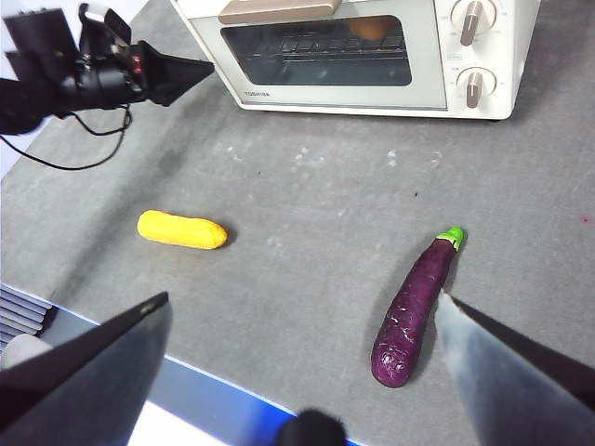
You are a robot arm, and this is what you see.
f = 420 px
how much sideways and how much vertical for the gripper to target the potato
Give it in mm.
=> Before approaching the potato, the arm must first move 68 millimeters right and 100 millimeters up.
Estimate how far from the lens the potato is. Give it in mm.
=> The potato appears at a camera distance of 417 millimeters.
